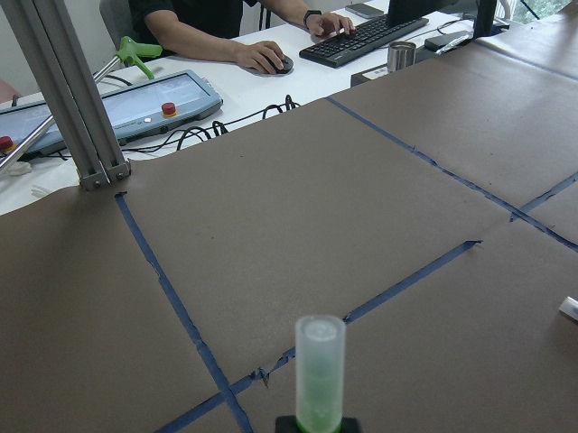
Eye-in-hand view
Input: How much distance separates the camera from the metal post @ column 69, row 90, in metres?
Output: 0.506m
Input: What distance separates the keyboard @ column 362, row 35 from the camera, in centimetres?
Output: 121.1cm
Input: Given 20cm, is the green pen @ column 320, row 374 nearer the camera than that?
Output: yep
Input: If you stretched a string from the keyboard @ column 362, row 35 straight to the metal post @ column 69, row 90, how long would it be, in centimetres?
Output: 93.0cm
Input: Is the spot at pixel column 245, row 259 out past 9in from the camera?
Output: yep
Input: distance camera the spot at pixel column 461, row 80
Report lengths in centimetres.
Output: 78.7cm
